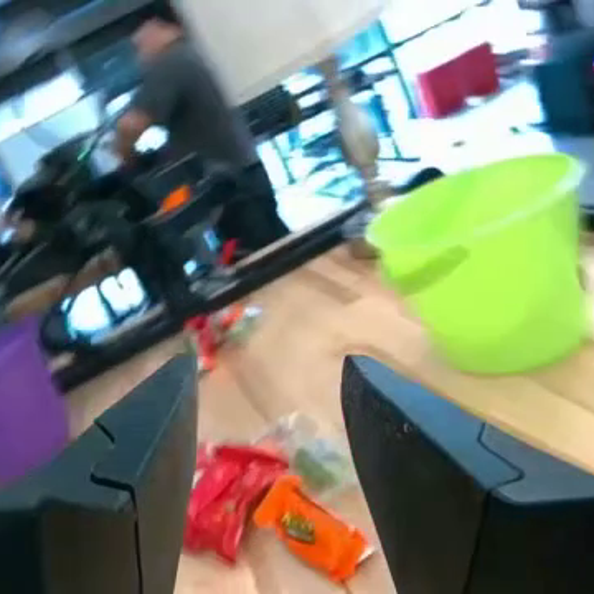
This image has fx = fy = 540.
**In this image, how far are the gripper's fingertips from the orange packet @ (322, 538)?**
227 millimetres

